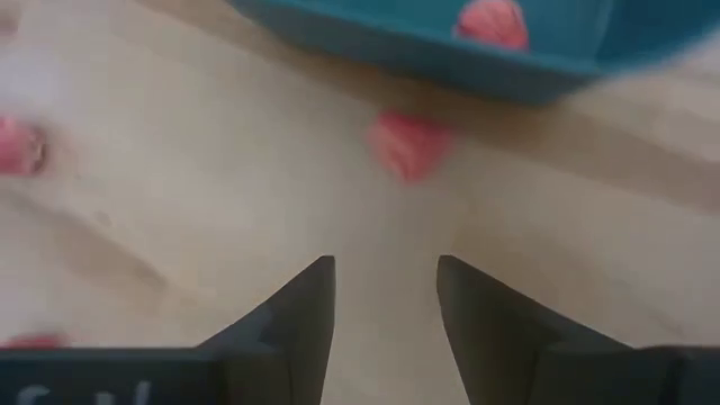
In this image, the pink berry @ [20, 140] sits on the gripper's left.
In this image, the pink wrinkled fruit @ [408, 138] sits on the gripper's right.
In the camera picture, the vertical way to aim at the pink berry @ [20, 140] is up.
